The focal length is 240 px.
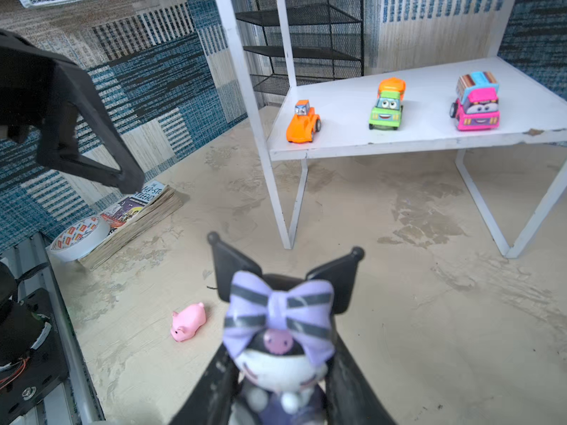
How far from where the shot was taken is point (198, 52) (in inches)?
26.93

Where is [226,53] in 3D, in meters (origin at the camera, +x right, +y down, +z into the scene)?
(-0.179, -0.469, 0.747)

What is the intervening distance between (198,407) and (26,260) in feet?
2.214

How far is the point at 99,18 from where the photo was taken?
513mm

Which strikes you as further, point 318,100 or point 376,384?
point 318,100

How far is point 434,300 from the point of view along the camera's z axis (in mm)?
285

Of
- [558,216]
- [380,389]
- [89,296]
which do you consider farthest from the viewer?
[89,296]

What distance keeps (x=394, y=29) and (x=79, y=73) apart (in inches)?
23.21

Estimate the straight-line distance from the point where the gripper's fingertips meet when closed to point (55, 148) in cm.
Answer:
18.2

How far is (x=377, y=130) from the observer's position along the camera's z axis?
0.824 ft

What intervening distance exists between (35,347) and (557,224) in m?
0.724

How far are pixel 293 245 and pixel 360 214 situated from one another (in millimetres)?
121

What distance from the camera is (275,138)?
0.286 metres

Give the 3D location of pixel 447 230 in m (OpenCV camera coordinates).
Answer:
(0.236, 0.024, 0.345)

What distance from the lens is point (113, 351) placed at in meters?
0.320

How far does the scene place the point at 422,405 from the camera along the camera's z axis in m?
0.224

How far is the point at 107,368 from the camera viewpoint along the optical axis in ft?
1.002

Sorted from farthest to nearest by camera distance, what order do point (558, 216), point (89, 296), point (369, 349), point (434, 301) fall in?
1. point (89, 296)
2. point (558, 216)
3. point (434, 301)
4. point (369, 349)

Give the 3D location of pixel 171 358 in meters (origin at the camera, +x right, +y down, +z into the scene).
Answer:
(-0.138, 0.169, 0.298)

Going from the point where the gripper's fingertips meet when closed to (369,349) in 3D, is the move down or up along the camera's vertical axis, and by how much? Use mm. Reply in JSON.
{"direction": "down", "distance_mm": 90}

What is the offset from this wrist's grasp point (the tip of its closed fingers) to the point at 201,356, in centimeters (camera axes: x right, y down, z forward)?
(-9.8, 11.4, 19.9)

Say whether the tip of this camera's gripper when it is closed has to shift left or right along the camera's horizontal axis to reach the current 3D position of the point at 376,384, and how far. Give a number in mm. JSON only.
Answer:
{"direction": "right", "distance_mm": 94}

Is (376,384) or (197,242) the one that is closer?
(376,384)

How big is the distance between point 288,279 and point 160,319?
33.6 cm

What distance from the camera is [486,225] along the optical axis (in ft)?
1.114

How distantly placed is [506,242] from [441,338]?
16.5 cm

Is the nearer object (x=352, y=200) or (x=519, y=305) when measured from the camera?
(x=519, y=305)
